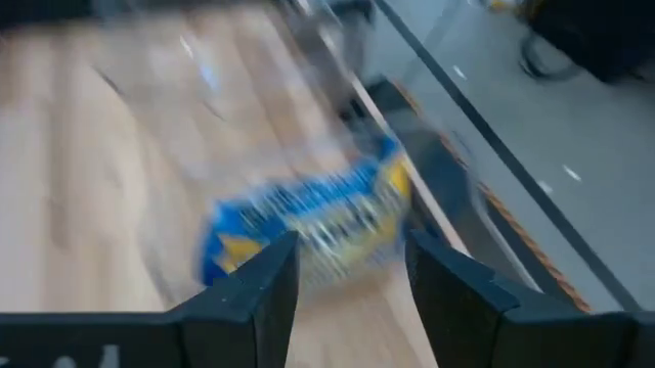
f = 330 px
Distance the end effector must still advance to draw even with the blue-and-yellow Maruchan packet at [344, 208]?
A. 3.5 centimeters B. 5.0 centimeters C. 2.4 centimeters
B
